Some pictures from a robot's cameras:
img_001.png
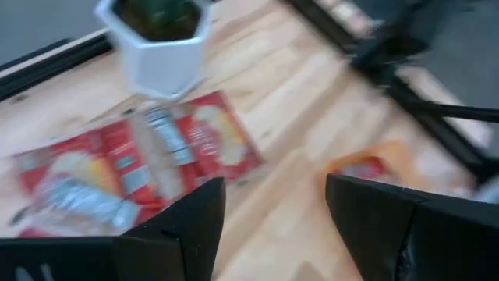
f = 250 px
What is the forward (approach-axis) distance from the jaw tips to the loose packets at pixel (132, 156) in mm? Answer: 256 millimeters
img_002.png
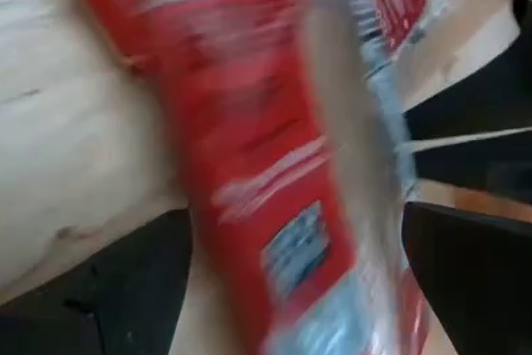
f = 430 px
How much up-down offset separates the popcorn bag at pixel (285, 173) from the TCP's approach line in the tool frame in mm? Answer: up 5 millimeters
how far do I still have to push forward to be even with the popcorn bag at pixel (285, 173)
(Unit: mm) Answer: 21 millimeters
